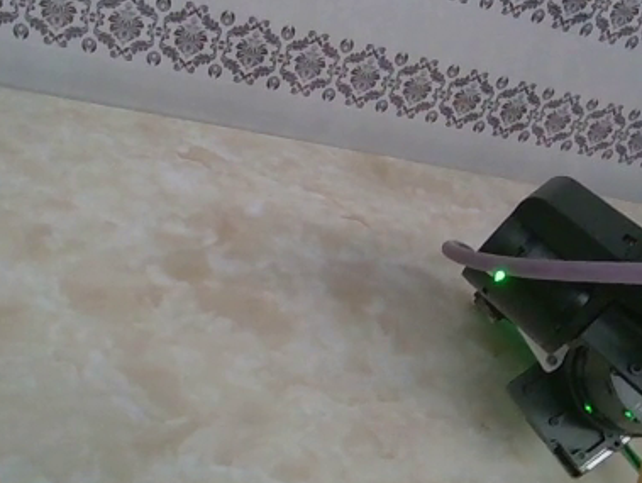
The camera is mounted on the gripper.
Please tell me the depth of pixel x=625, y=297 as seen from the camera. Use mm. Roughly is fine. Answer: 294
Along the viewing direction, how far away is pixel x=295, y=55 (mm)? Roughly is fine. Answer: 654
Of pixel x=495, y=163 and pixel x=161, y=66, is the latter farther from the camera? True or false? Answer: false
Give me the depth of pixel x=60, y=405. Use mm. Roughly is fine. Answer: 392
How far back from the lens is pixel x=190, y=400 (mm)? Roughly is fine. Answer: 423
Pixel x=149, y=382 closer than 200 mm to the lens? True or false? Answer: false
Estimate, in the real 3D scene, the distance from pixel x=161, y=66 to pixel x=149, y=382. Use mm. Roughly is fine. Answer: 340
